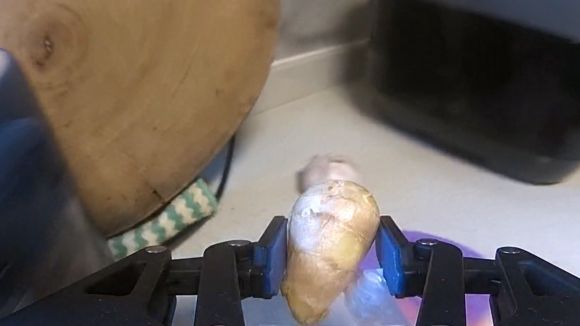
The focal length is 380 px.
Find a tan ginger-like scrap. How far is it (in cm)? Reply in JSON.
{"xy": [328, 245], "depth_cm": 12.2}
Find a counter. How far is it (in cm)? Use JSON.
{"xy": [429, 195], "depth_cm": 34.5}
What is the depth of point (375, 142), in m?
0.428
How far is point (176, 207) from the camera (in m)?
0.263
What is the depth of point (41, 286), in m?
0.074
